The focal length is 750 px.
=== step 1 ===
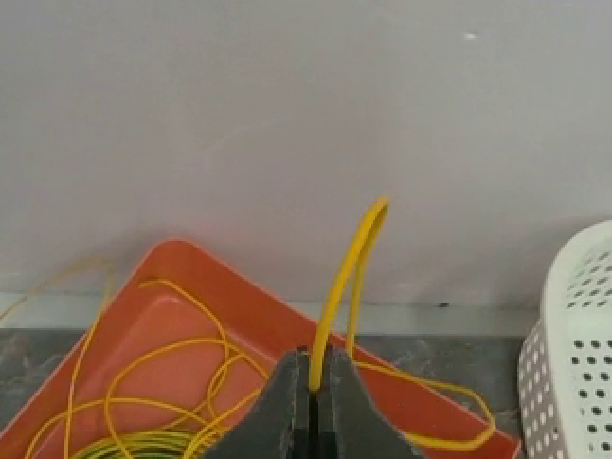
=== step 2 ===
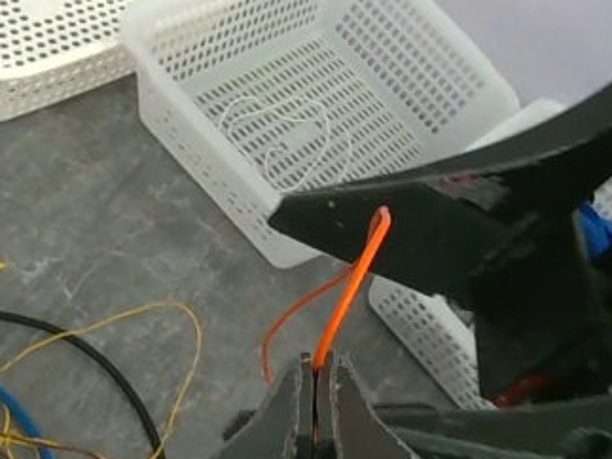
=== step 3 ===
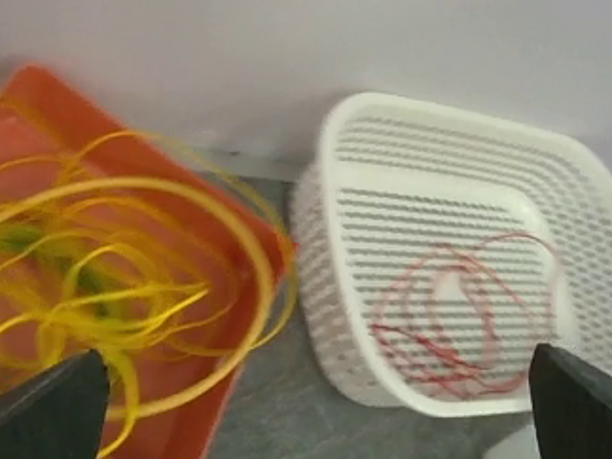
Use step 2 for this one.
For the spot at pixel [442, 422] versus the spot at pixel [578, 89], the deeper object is the spot at pixel [578, 89].
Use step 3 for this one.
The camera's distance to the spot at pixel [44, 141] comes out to 47.6 centimetres.
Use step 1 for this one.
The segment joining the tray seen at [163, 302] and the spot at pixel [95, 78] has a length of 15.1 centimetres.
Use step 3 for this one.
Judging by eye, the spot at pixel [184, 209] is 48.5 centimetres from the camera.
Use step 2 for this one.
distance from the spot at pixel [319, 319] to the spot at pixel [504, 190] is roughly 43.6 centimetres
